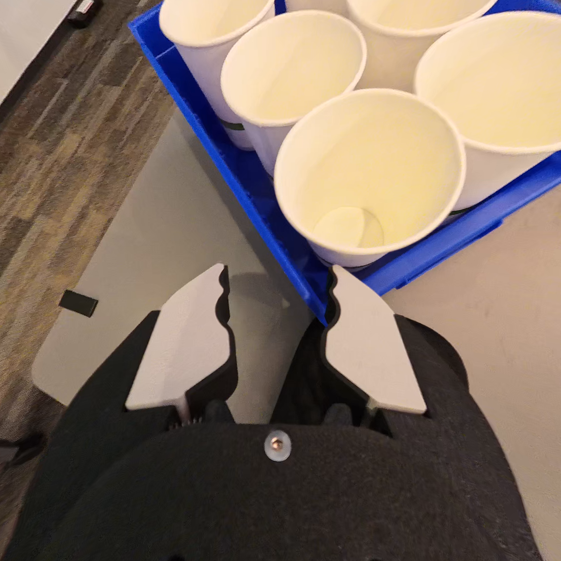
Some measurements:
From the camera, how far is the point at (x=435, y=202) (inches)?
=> 4.7in
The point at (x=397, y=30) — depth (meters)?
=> 0.135m
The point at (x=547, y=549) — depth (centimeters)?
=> 15.1cm
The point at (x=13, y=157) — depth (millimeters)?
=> 1496mm
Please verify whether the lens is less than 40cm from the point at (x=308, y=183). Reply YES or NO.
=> YES
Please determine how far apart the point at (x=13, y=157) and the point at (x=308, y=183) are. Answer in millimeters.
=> 2295mm
